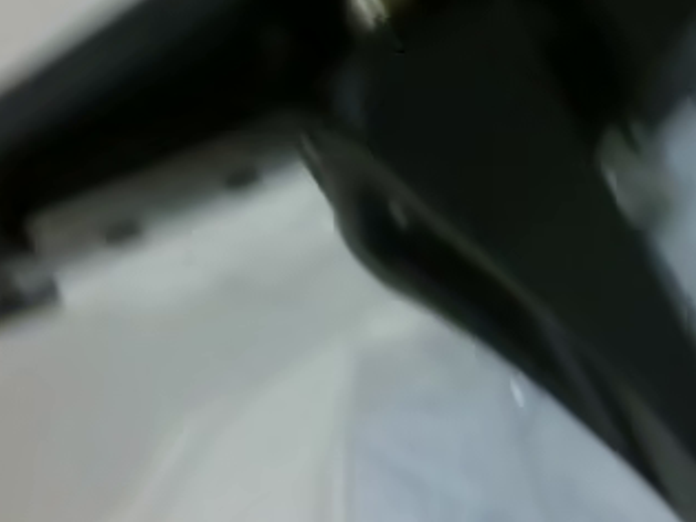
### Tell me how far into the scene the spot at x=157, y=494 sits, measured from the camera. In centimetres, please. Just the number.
40.3

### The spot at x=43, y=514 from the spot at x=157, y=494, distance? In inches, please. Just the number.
1.8

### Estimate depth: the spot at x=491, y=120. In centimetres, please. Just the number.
14.3

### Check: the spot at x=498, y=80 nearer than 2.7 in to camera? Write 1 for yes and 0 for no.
0

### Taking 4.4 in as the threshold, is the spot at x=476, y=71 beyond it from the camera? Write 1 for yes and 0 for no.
1

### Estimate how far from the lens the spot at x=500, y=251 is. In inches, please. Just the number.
5.6

